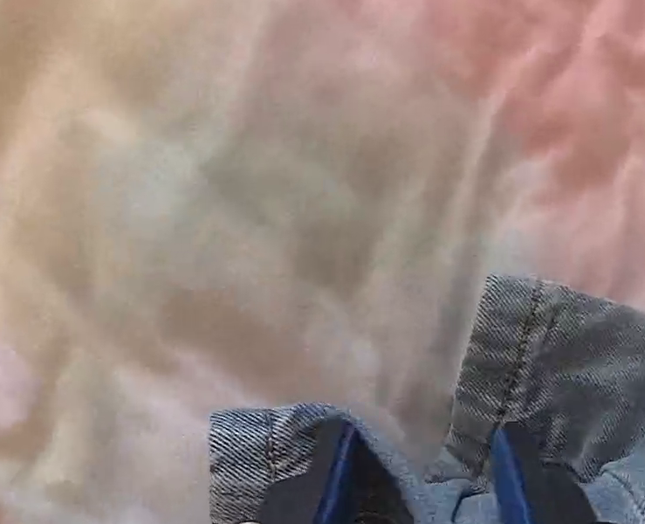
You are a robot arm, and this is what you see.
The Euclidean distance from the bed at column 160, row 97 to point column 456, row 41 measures 102 mm.
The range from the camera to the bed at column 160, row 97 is 153 mm.
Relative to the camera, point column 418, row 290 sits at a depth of 165 mm.
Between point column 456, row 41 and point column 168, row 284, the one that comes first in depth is point column 168, row 284.
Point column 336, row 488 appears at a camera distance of 90 mm.
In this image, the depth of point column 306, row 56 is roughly 162 mm.
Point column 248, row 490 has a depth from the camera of 115 mm.
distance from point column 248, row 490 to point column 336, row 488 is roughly 34 mm
